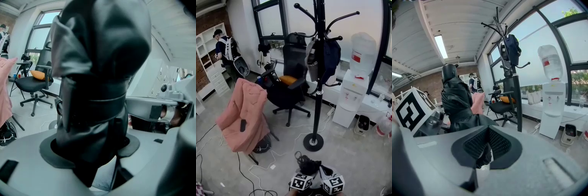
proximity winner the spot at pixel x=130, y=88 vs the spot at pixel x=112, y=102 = The spot at pixel x=112, y=102.
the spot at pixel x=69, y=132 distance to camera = 5.9 centimetres.
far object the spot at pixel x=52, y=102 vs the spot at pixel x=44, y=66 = The spot at pixel x=52, y=102.
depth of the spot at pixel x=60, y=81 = 124.9 centimetres.
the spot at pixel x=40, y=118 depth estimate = 62.0 centimetres.
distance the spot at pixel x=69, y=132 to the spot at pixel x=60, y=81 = 157.5 centimetres.
